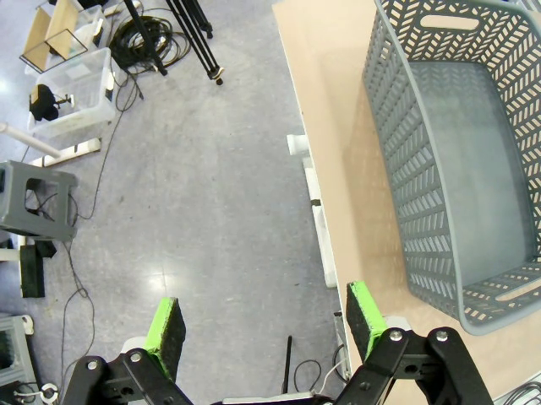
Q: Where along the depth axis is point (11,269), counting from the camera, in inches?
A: 51.2 inches.
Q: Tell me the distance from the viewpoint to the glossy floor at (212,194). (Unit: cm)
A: 123.4 centimeters.
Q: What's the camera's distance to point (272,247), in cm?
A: 117.9 centimeters.
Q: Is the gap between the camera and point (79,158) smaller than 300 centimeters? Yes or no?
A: Yes.
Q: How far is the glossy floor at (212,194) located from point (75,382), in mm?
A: 1179 millimeters.
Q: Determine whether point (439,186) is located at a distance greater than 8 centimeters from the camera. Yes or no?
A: Yes.
